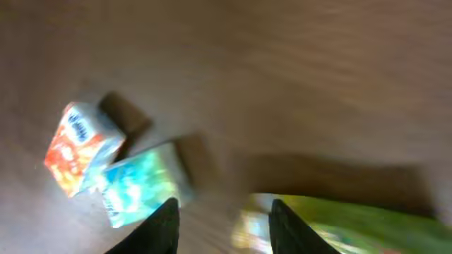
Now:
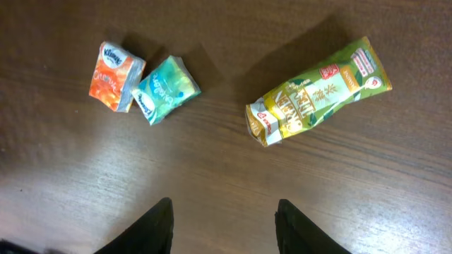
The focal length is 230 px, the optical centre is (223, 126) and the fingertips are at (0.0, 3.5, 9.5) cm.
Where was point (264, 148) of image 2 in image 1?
out of view
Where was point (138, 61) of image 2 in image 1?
[113, 139]
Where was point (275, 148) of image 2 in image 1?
out of view
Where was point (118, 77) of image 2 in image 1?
[80, 157]
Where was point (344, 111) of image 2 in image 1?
out of view
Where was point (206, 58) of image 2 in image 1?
[207, 152]
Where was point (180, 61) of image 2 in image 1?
[169, 151]
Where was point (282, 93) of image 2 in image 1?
out of view
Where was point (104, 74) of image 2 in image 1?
[64, 146]
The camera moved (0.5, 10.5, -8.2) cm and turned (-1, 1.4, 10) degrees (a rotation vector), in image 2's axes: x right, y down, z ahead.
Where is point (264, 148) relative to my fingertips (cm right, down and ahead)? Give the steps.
In image 1: out of view, so can't triangulate
Estimated depth ≈ 28.5 cm
Right of the camera = (x - centre x) · depth / focal length = (264 - 223) · 28.5 / 230 = 5.1 cm
Down from the camera = (y - centre y) · depth / focal length = (148 - 126) · 28.5 / 230 = 2.7 cm
From the fingertips = (right, down, depth) - fingertips = (5.1, 2.7, 28.5) - (0.0, 3.5, 9.5) = (5.1, -0.8, 19.0) cm
Between the fingers? no
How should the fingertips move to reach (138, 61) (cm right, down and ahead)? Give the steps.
In image 1: (113, 139)
Lens distortion: small
Corrected for the turn = (113, 139) rotated by (1, -1.4, -10) degrees = (110, 155)
Shift in y = 155 - 61 = 94 px
Pixels from centre = 155 - 126 = 29 px
Depth = (focal length · move down - pixels from centre · move ahead) / shift = (230 · 10.5 - 29 · (-8.2)) / 94 = (2415 - (-237.8)) / 94 = 2652.8 / 94 = 28.2 cm
Right of the camera = (x - centre x) · depth / focal length = (138 - 223) · 28.2 / 230 = -10.4 cm
Down from the camera = (y - centre y) · depth / focal length = (61 - 126) · 28.2 / 230 = -8.0 cm
From the fingertips = (right, down, depth) - fingertips = (-10.4, -8.0, 28.2) - (0.0, 3.5, 9.5) = (-10.4, -11.5, 18.7) cm
Between the fingers? no
